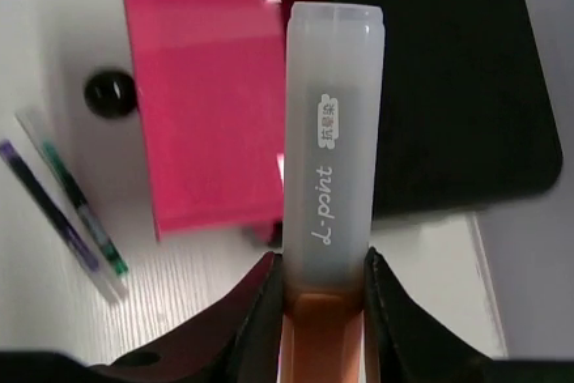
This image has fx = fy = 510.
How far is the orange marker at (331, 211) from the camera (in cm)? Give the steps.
Actual span ≈ 2.2 cm
Edge pixels: (286, 209), (371, 214)
Span in pixels = √((371 - 286)² + (214 - 209)²) = 85 px
Depth = focal length · actual span / span in pixels = 510 · 2.2 / 85 = 13.2 cm
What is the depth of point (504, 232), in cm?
58.0
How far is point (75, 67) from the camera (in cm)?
40.2
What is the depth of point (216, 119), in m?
0.327
